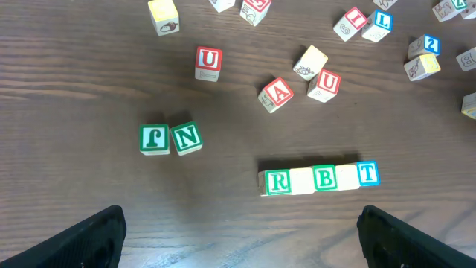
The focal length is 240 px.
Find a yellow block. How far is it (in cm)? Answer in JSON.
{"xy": [432, 67], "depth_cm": 36.1}
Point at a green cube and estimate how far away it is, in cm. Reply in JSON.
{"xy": [154, 137], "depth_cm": 26.2}
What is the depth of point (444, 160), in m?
0.367
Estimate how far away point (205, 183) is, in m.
0.292
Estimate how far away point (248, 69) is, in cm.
33.5
